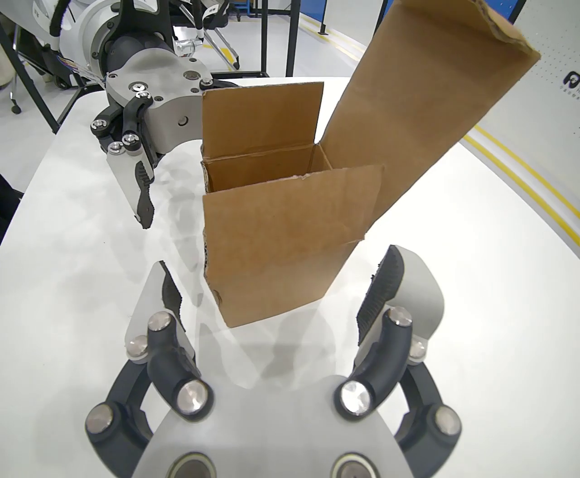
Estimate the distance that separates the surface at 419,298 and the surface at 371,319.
Around 0.8 in
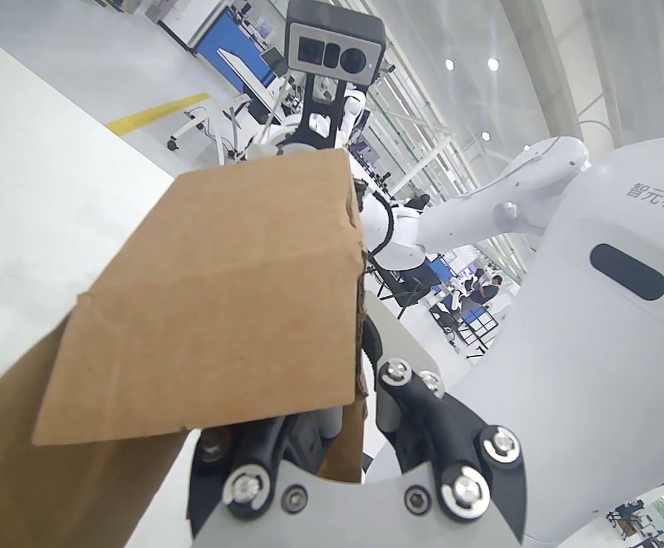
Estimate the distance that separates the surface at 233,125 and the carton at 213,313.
Around 146.5 in
